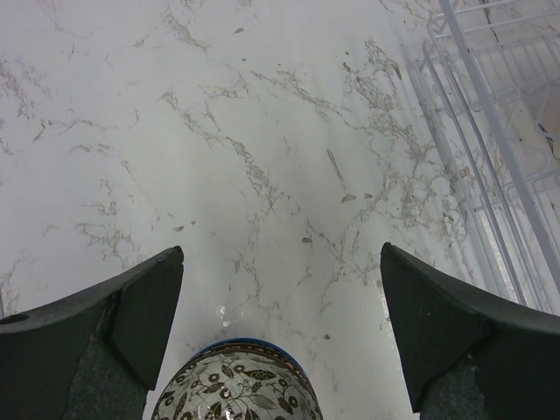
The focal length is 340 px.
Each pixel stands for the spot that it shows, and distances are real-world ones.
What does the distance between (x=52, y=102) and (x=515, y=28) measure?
53.9 cm

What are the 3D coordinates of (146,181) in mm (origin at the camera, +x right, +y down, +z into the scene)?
(-140, -30, 346)

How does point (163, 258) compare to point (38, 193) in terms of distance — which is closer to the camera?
point (163, 258)

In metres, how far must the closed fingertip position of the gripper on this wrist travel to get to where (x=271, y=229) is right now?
0.20

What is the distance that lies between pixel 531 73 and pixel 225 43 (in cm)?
36.0

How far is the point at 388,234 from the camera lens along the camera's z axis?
35.0cm

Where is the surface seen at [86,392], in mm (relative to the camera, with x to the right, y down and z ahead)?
(-45, 41, 78)

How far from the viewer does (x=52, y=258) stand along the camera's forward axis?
32.5cm

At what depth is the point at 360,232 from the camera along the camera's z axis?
1.143 ft

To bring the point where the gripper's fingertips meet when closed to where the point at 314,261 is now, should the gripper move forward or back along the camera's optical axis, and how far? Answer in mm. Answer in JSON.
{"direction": "forward", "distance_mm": 190}

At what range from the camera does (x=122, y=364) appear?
0.09 m

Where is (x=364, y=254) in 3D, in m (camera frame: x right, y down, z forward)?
(0.079, 0.043, 0.344)

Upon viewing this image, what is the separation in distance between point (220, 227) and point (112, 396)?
0.26m

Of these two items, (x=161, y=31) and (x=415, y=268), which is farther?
(x=161, y=31)

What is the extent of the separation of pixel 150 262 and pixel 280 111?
11.14 inches

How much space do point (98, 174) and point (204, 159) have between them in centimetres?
10.7

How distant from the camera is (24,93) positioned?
14.09 inches

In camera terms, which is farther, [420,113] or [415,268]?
[420,113]

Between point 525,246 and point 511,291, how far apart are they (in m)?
0.05

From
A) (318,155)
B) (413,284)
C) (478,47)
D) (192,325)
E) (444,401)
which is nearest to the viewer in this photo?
(444,401)

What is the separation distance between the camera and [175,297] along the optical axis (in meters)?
0.14

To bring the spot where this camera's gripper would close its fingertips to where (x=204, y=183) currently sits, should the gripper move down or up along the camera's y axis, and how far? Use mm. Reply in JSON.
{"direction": "up", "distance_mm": 47}

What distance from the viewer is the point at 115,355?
0.09 m

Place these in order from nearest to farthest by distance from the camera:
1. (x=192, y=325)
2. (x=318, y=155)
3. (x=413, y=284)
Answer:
(x=413, y=284) < (x=192, y=325) < (x=318, y=155)

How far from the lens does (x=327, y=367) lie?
1.050 feet

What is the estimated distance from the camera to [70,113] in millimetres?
356

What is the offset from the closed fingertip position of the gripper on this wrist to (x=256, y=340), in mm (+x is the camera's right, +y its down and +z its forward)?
(-20, 80, 111)
